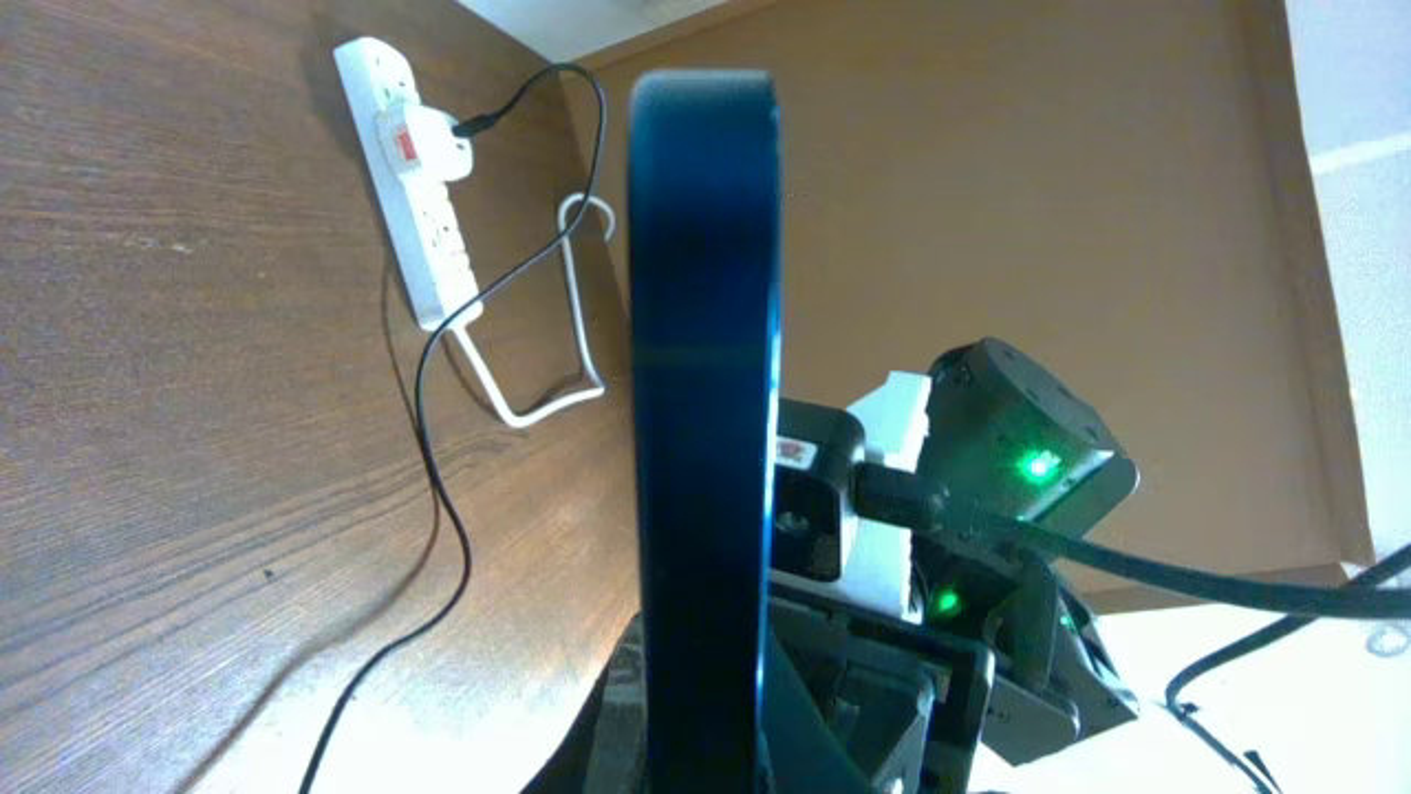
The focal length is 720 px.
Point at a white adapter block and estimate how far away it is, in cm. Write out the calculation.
Pixel: (419, 155)
Edge pixels: (382, 43), (464, 301)
Size in pixels = √((464 - 382)² + (301 - 43)²) = 271 px
Physical size ≈ 19.0 cm
Distance = focal length · physical size / size in pixels = 720 · 19.0 / 271 = 50.5 cm
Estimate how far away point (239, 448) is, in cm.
35.3
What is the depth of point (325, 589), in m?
0.384
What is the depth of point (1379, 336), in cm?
86.2
